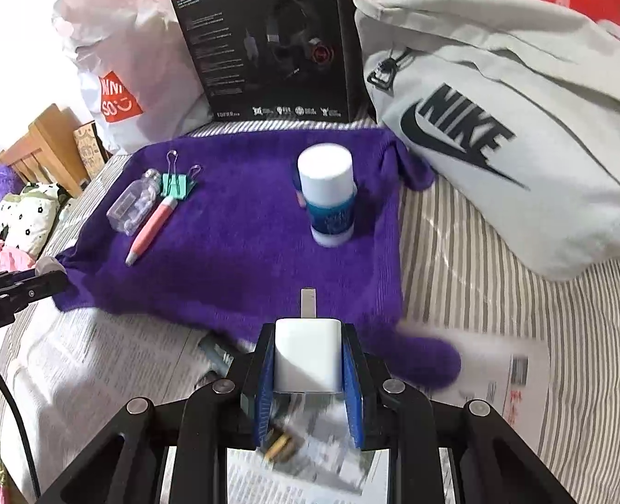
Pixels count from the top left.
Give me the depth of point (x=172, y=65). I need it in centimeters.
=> 29.5 centimeters
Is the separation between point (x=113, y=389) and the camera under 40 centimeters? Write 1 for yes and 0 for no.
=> 1
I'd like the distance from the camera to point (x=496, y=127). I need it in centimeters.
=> 16.3 centimeters
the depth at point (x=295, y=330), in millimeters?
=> 103 millimeters
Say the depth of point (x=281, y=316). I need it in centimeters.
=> 20.0 centimeters
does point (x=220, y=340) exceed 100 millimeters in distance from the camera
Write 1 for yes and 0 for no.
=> 1
